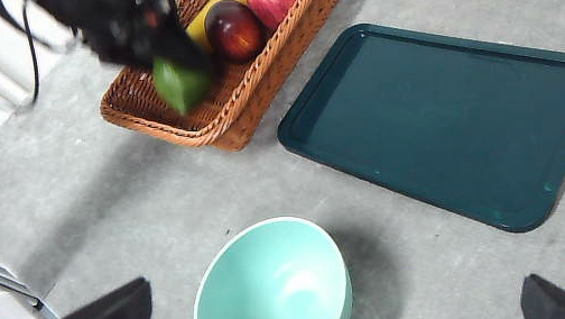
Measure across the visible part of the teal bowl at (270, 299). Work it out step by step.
True size ≈ 11.8 cm
Edge pixels: (195, 302), (352, 302)
Size in the image = 352 − 195 = 157 px
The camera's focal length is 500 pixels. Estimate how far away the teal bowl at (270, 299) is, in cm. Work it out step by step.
Depth = focal length × true size ÷ size in the image = 500 × 11.8 ÷ 157 = 37.6 cm
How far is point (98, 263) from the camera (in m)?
0.516
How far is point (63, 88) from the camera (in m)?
0.726
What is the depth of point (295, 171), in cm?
47.8
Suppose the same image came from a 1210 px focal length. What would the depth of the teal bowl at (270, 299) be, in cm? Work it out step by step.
Depth = focal length × true size ÷ size in the image = 1210 × 11.8 ÷ 157 = 90.9 cm
